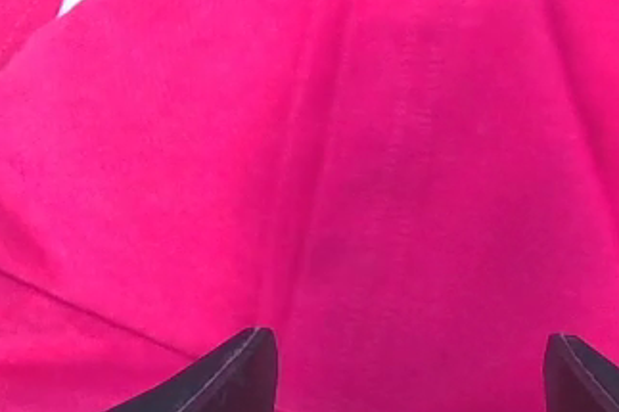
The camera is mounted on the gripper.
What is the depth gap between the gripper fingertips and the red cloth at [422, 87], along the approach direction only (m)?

0.053

